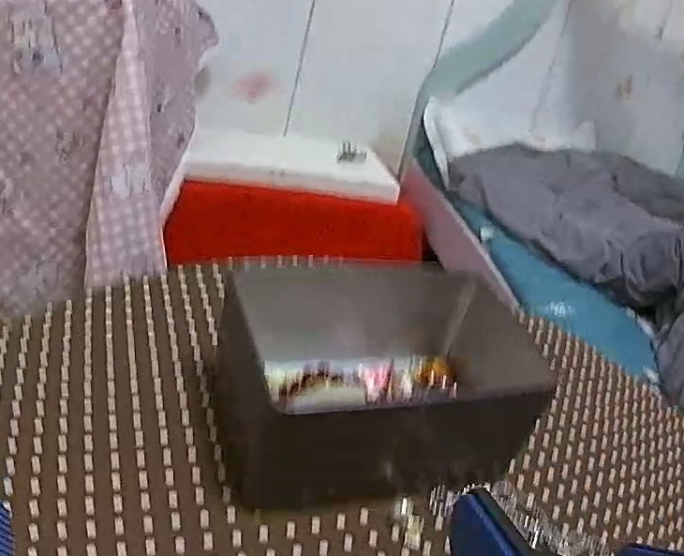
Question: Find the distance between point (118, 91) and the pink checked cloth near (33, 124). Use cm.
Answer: 15.7

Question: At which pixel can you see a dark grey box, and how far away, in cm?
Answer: (379, 408), 21.1 centimetres

